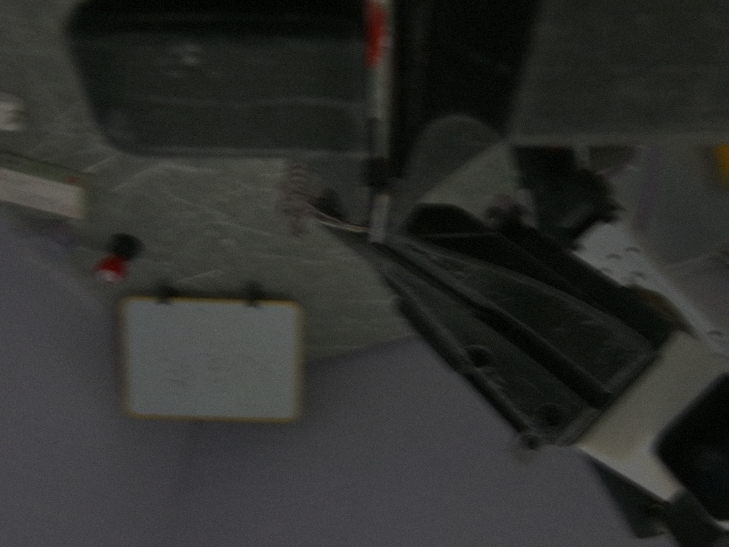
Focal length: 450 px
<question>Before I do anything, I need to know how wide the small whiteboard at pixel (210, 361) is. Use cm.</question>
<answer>21.2</answer>
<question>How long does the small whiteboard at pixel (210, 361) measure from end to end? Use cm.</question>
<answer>30.5</answer>
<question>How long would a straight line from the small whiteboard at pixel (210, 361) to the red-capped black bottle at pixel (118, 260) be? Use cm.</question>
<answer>22.3</answer>
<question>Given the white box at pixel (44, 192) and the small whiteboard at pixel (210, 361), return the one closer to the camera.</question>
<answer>white box</answer>
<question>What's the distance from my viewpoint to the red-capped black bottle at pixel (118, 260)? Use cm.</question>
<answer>65.1</answer>
